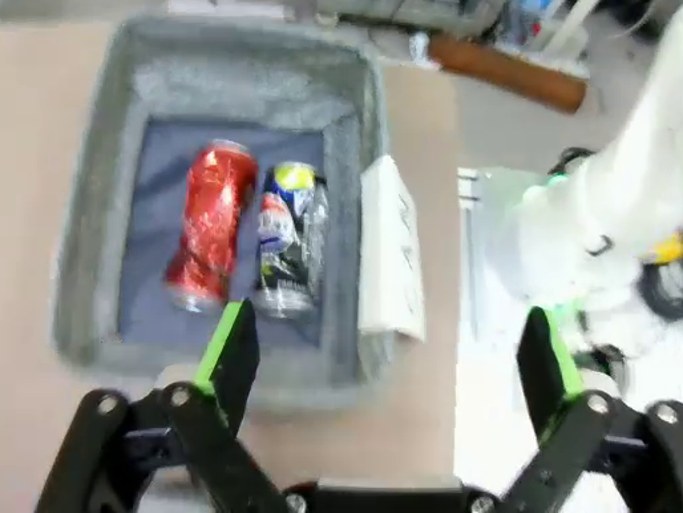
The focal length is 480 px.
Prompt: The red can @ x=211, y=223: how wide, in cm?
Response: 4.4 cm

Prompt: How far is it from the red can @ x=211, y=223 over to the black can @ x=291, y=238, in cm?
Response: 6.2 cm

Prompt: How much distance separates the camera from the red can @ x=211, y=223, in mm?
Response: 350 mm

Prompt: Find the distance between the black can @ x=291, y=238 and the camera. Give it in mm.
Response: 365 mm

